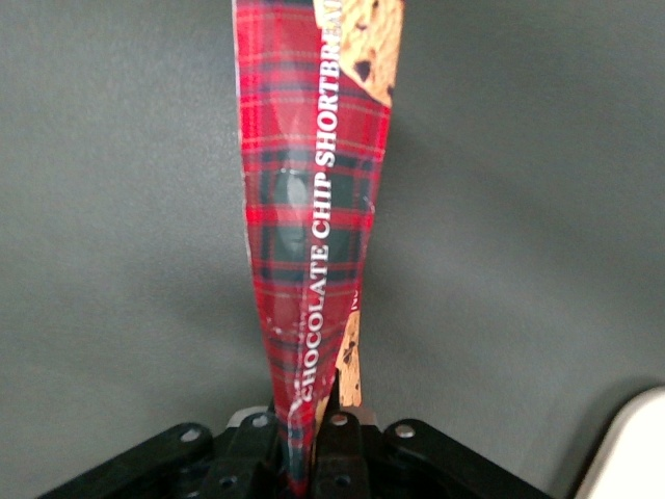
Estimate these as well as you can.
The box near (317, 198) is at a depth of 0.08 meters.
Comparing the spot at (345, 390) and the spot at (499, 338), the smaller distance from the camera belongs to the spot at (345, 390).
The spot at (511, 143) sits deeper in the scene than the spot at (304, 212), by 0.11 meters.
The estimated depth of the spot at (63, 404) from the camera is 0.19 meters.
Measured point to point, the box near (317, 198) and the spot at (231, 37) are 0.13 meters apart.
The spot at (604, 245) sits 0.21 meters from the camera.
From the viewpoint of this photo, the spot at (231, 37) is 0.18 meters away.
